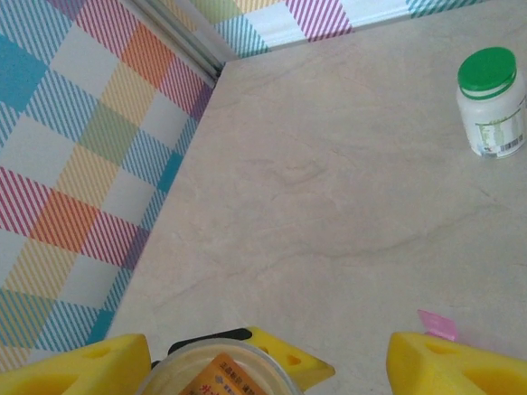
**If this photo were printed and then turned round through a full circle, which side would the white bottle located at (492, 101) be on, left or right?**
right

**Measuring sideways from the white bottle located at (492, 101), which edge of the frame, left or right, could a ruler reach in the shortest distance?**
right

